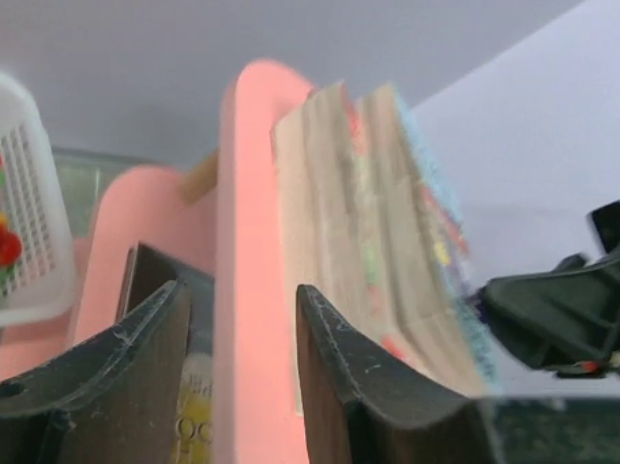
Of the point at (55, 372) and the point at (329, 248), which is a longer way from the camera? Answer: the point at (329, 248)
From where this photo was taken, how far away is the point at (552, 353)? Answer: 39.4 cm
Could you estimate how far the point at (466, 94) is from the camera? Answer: 80.9 cm
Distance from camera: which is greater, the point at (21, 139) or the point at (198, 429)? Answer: the point at (21, 139)
